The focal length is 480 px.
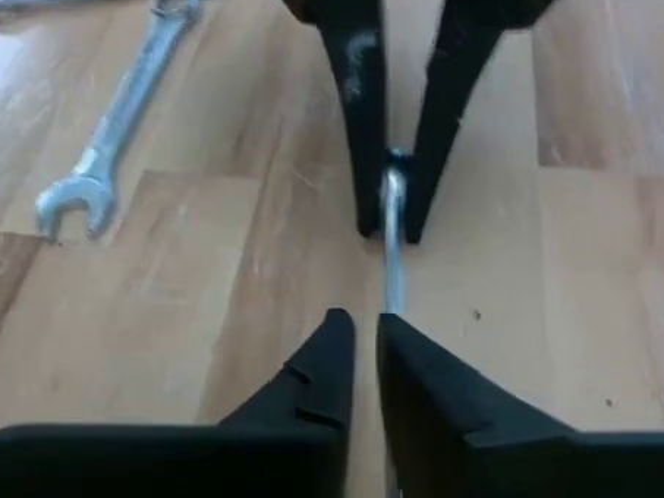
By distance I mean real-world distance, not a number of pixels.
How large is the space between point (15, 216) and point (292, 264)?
101 mm

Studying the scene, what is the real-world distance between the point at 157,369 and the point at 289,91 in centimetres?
11.2

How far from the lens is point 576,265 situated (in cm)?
13.9

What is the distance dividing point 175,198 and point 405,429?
0.377 ft

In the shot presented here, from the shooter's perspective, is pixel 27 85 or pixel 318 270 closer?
pixel 318 270

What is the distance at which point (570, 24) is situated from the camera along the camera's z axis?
0.629 feet

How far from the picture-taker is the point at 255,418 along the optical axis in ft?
0.197

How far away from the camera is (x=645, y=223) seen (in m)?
0.145

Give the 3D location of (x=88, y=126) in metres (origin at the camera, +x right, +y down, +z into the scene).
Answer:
(-0.094, -0.047, 0.181)

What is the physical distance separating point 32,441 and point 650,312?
5.77 inches

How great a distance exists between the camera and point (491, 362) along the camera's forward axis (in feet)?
0.416

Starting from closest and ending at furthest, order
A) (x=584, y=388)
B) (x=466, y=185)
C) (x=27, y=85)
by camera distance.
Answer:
(x=584, y=388) → (x=466, y=185) → (x=27, y=85)

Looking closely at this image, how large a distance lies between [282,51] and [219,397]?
0.454ft

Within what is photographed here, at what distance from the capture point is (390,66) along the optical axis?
18.6 cm

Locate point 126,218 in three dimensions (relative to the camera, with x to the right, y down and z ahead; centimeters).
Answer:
(-6.9, -1.0, 15.8)

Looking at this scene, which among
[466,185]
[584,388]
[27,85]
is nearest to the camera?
[584,388]

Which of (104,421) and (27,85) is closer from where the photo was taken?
(104,421)

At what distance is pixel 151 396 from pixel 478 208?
112 mm

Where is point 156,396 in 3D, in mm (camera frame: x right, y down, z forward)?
(-48, 40, 128)

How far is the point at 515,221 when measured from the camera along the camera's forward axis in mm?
148

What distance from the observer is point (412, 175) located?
5.22 inches

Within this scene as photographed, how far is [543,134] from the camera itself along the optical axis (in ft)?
0.540
